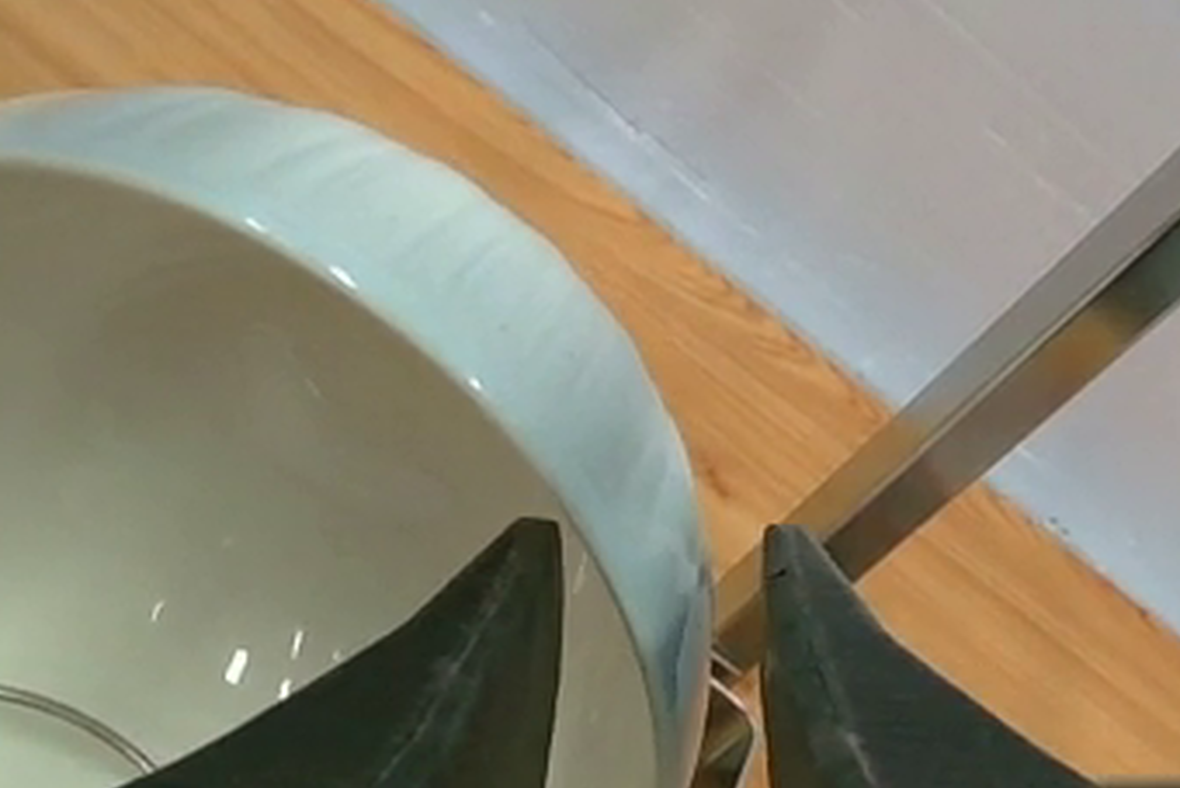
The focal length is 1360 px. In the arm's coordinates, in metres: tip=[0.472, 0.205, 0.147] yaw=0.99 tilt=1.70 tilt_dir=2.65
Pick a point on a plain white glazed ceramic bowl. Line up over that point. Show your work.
Plain white glazed ceramic bowl: at (112, 400)
Going straight down, the gripper lands at: (656, 553)
Offset right in the picture ≈ -0.056 m
Offset up in the picture ≈ 0.025 m
Picture right, in the arm's axes = (cos(yaw), sin(yaw)) = (cos(0.99), sin(0.99)) = (0.549, 0.836)
Picture up, in the arm's axes = (-sin(yaw), cos(yaw)) = (-0.836, 0.549)
Move = offset right × picture right + offset up × picture up = -0.056 × (0.549, 0.836) + 0.025 × (-0.836, 0.549) = (-0.052, -0.033) m
New position = tip + move = (0.472, 0.205) + (-0.052, -0.033) = (0.420, 0.172) m
Length of the move = √((-0.052)² + (-0.033)²) = 0.062 m
Lined up before the move (within 0.02 m)? 0.062 ≥ 0.02, so no
